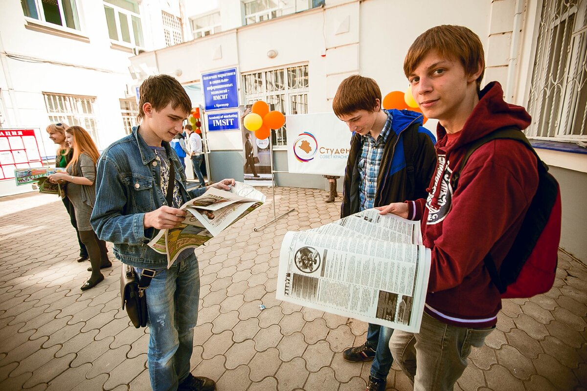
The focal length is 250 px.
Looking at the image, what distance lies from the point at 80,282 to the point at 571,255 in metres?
5.65

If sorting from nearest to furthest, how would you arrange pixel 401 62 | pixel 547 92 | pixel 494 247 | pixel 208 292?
pixel 494 247 < pixel 208 292 < pixel 547 92 < pixel 401 62

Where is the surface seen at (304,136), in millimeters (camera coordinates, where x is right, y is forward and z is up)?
(184, 4348, 1029)

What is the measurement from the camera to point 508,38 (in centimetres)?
418

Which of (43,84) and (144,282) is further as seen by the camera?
(43,84)

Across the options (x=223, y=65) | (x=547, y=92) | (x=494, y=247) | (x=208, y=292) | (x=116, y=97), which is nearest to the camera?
(x=494, y=247)

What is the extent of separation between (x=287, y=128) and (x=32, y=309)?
3.95 meters

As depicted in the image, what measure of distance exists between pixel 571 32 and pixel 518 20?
149 centimetres

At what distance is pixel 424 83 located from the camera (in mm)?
793

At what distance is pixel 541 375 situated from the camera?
1560 millimetres

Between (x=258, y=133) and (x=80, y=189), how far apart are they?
306 centimetres

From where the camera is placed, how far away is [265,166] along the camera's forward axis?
6.82 meters

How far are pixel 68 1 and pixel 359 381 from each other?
13.6 meters

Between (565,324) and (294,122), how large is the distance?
3.92 meters

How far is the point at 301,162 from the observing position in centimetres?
449

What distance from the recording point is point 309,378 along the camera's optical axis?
5.32 ft

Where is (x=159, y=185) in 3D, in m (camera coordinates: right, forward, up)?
(-0.67, 1.25, 0.05)

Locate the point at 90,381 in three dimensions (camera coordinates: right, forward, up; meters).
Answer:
(-1.40, 1.71, -1.28)

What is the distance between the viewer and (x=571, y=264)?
2.66m

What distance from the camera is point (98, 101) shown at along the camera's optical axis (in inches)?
371

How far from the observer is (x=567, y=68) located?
9.29 feet

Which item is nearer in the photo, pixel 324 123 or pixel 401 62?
pixel 324 123

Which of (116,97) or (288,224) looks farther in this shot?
(116,97)
